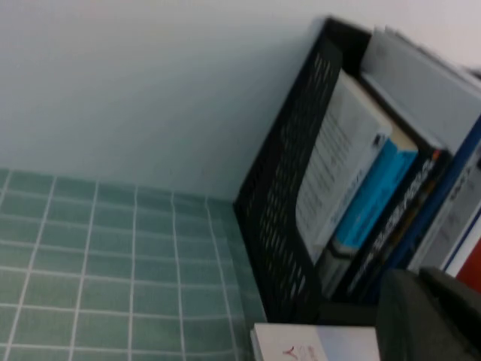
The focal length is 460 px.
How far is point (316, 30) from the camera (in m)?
0.528
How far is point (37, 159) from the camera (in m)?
0.548
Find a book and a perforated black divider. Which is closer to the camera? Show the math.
Book: pixel (355, 131), depth ≈ 41.3 cm
Perforated black divider: pixel (282, 267), depth ≈ 48.2 cm
Comparison: 41.3 < 48.2
Closer: book
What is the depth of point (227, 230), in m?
0.584
